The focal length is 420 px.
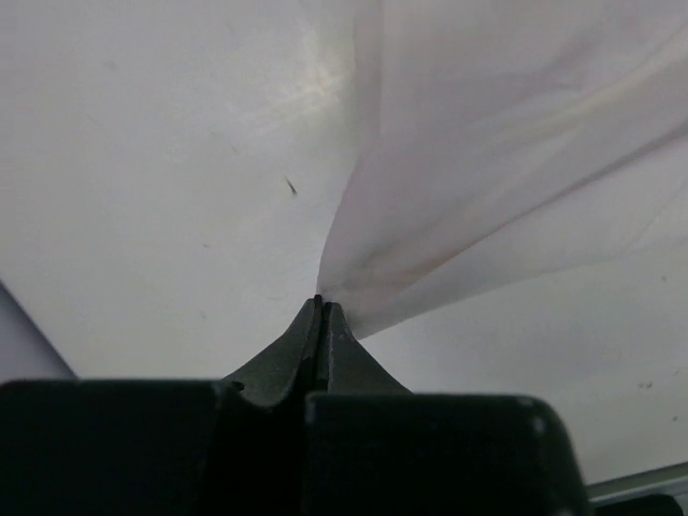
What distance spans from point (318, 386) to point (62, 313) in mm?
295

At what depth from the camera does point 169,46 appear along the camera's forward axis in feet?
0.755

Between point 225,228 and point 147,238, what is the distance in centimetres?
5.3

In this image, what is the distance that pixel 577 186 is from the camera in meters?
0.243

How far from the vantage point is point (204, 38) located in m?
0.227

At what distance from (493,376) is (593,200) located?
0.136 meters

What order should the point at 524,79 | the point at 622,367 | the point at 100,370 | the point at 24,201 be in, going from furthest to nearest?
the point at 100,370, the point at 622,367, the point at 24,201, the point at 524,79

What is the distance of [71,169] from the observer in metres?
0.259

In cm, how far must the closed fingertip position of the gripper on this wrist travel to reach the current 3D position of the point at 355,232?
12.1

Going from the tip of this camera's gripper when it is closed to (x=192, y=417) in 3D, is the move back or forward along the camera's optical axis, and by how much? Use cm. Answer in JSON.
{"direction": "back", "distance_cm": 11.7}

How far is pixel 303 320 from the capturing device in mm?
120

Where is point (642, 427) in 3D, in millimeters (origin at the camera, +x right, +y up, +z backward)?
(224, -124, -310)

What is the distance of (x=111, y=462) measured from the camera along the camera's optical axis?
3.0 centimetres

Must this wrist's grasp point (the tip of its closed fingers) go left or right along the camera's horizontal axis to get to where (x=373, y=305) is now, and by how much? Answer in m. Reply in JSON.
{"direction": "right", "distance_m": 0.027}

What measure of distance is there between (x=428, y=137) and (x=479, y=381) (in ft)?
0.579

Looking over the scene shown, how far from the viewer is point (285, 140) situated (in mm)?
246

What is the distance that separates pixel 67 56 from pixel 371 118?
0.576 ft

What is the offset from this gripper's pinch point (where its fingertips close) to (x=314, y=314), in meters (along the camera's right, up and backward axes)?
(-0.003, 0.001, 0.022)

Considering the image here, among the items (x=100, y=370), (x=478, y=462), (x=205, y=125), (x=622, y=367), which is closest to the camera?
(x=478, y=462)

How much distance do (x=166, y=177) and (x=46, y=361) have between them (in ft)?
0.588

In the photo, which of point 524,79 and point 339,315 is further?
point 524,79

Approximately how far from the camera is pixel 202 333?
29.9cm

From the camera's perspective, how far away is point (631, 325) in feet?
0.914

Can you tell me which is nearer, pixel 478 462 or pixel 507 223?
pixel 478 462

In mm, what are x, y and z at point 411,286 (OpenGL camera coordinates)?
(45, -17, -276)

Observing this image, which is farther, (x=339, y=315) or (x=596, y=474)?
(x=596, y=474)

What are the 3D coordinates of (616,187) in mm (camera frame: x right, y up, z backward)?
(159, 42, -242)
